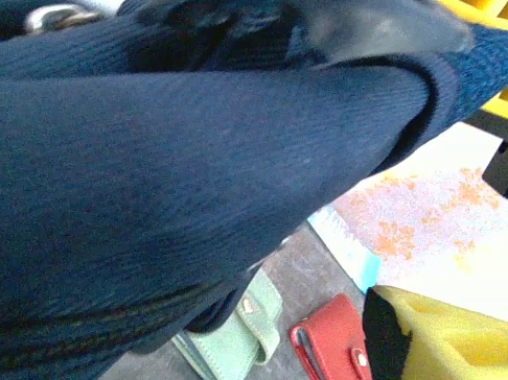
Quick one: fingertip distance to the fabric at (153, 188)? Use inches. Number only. 2.1
